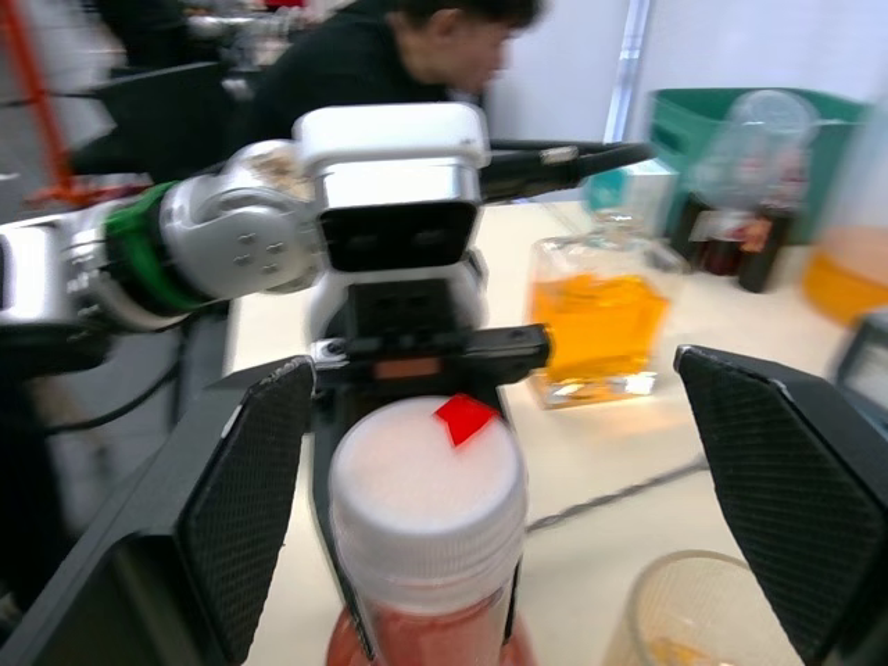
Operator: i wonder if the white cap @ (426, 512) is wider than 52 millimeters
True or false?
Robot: false
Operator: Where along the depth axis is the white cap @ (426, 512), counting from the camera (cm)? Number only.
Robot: 8.5
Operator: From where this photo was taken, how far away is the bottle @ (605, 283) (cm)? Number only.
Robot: 37.0
